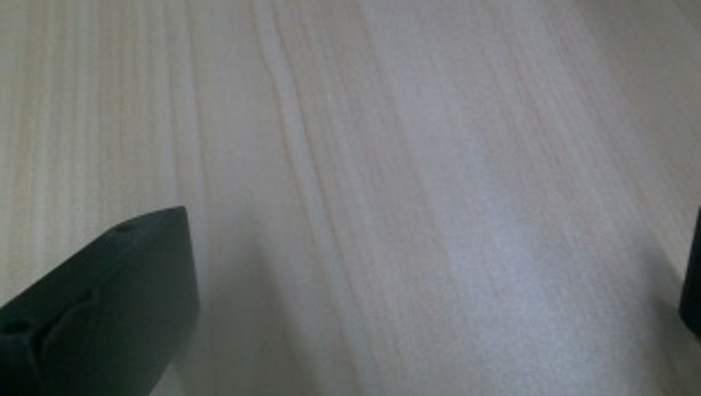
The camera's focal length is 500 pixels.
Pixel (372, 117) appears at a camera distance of 117 mm.
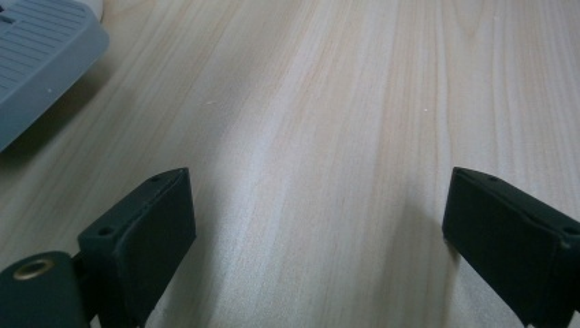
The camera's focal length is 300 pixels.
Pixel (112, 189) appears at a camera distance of 108 mm.
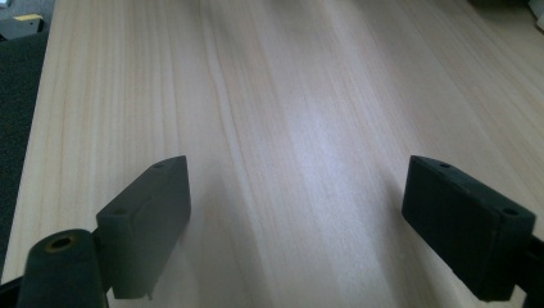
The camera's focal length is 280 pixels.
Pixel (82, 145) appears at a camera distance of 116 mm.
